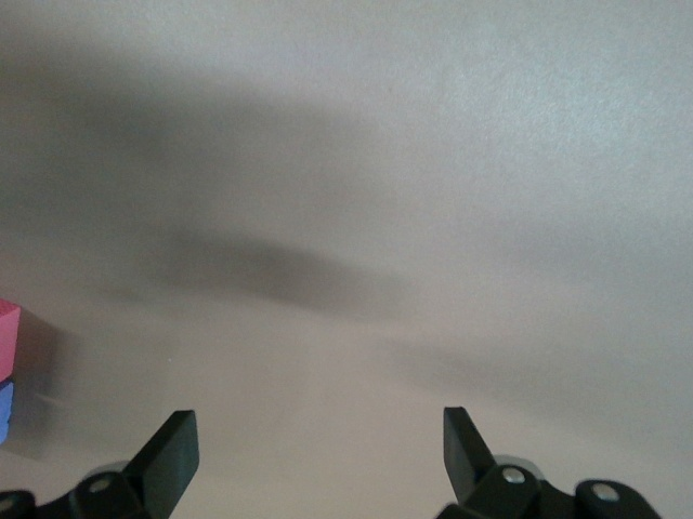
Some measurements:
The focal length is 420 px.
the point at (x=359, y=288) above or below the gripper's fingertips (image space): above
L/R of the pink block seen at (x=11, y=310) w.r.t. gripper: left
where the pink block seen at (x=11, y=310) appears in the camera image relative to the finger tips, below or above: above
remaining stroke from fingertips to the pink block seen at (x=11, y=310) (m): 0.116
